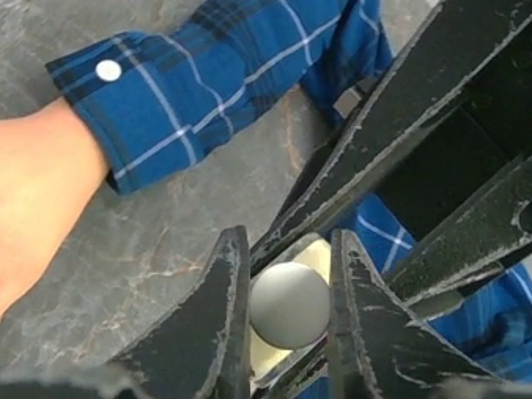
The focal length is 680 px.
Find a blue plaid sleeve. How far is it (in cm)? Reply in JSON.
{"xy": [167, 93], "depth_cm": 38.2}
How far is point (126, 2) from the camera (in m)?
0.463
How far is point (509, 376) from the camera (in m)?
0.447
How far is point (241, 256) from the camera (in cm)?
12.4
